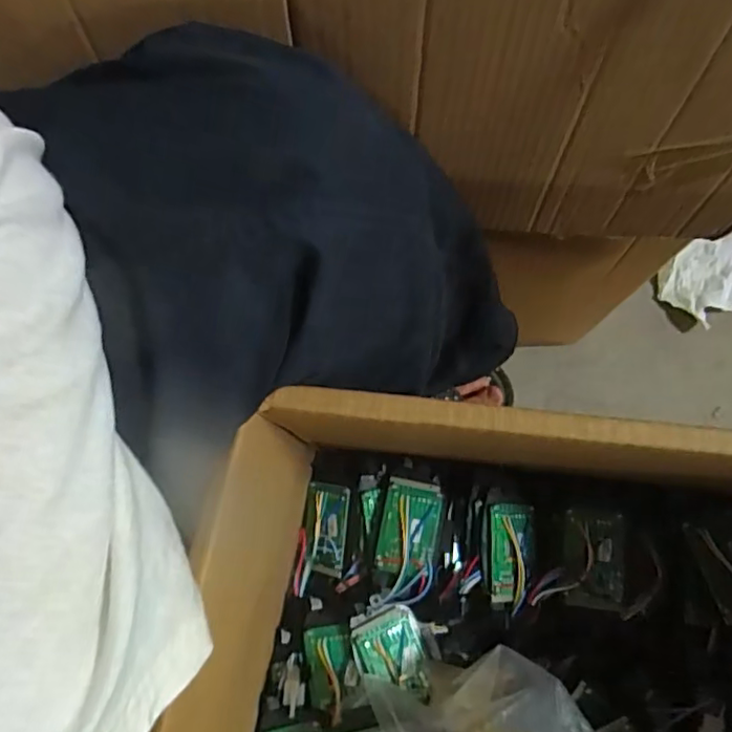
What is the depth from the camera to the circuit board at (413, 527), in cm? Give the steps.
Edge pixels: (415, 481), (396, 577)
Physical span parallel to the image plane ≈ 8.8 cm
Apparent span = √((415 − 396)² + (577 − 481)²) = 98 px
Focal length ≈ 610 px
Distance from the camera = focal length × physical span / apparent span = 610 × 8.8 / 98 = 54.8 cm
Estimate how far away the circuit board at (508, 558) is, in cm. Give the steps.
Edge pixels: (511, 502), (512, 614)
Physical span parallel to the image plane ≈ 9.7 cm
Apparent span = √((512 − 511)² + (614 − 502)²) = 112 px
Distance from the camera = focal length × physical span / apparent span = 610 × 9.7 / 112 = 52.8 cm
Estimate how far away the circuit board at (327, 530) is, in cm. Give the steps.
Edge pixels: (330, 483), (321, 573)
Physical span parallel to the image plane ≈ 8.5 cm
Apparent span = √((330 − 321)² + (573 − 483)²) = 90 px
Distance from the camera = focal length × physical span / apparent span = 610 × 8.5 / 90 = 57.6 cm
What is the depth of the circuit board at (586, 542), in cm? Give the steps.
Edge pixels: (593, 507), (592, 607)
Physical span parallel to the image plane ≈ 8.3 cm
Apparent span = √((593 − 592)² + (607 − 507)²) = 100 px
Distance from the camera = focal length × physical span / apparent span = 610 × 8.3 / 100 = 50.6 cm
